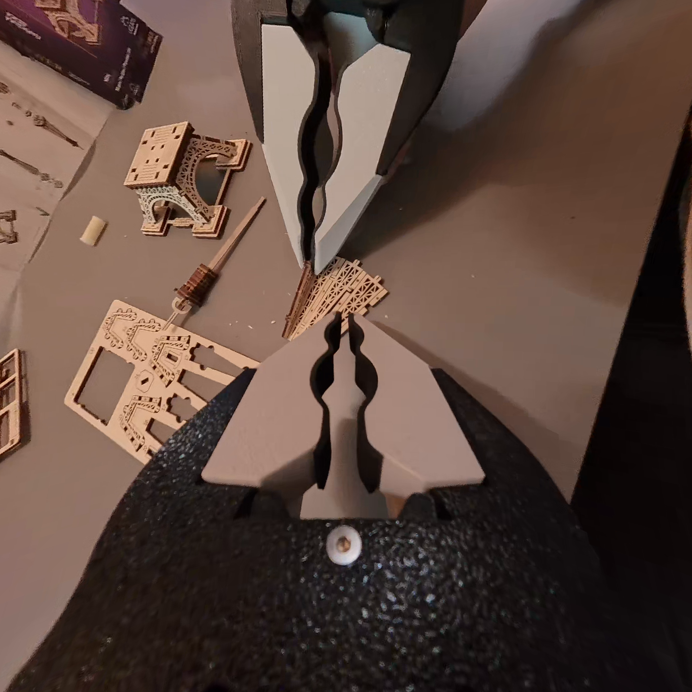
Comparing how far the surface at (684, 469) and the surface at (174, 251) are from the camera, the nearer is the surface at (684, 469).
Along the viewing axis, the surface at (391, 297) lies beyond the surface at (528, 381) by 3 centimetres.
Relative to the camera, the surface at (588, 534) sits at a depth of 14 centimetres.
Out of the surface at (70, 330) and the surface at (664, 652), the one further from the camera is the surface at (70, 330).
